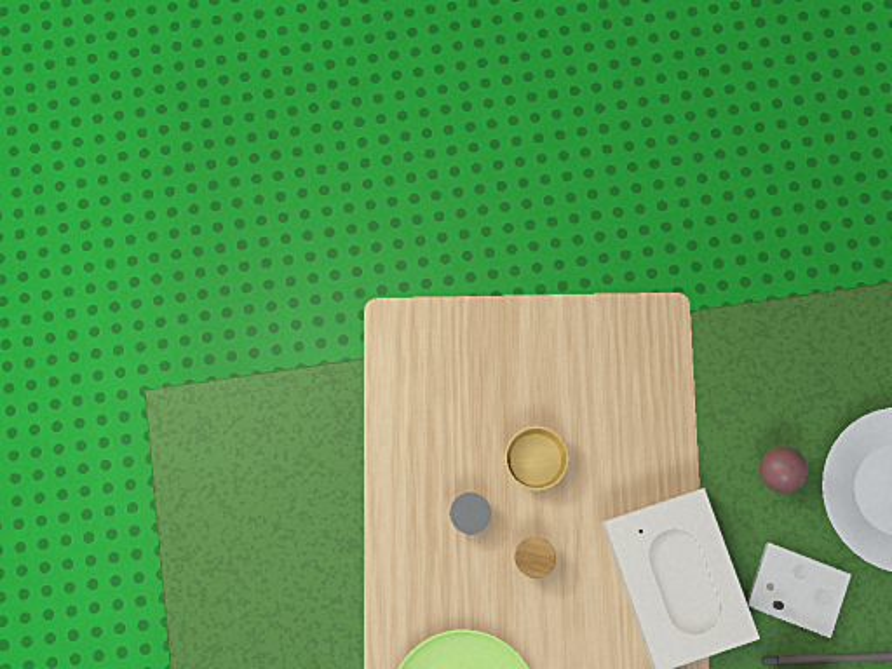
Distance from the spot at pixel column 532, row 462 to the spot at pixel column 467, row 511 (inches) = 3.1 in
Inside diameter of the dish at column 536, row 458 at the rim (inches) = 2.2 in
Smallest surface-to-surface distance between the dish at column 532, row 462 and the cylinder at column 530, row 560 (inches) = 1.7 in
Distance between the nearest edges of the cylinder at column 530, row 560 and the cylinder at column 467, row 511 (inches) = 1.3 in
